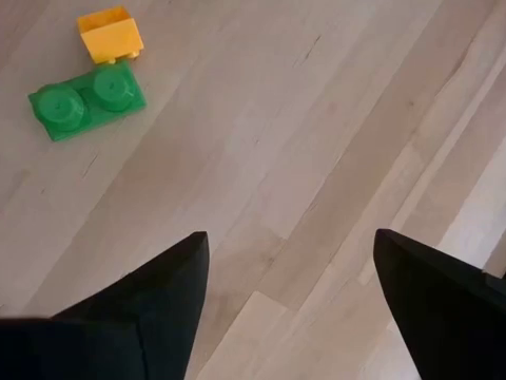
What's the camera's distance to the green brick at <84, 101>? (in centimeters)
20 centimeters.
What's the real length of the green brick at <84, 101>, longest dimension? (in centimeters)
6 centimeters.
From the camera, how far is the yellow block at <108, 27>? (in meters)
0.20 meters.
